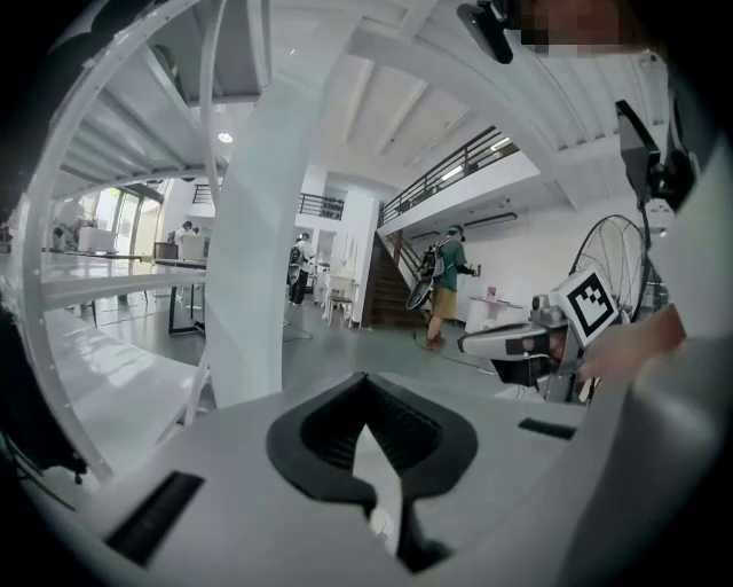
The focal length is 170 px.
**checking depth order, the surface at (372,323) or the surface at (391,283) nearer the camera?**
surface at (372,323)

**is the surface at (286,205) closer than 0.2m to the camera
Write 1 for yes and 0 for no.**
0

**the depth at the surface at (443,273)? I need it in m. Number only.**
1.89

